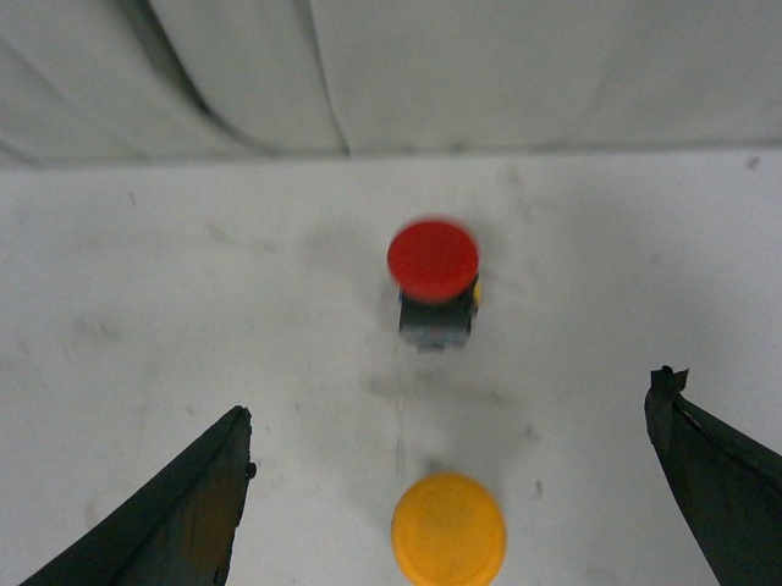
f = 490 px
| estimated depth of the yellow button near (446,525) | 16 centimetres |
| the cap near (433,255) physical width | 4 centimetres |
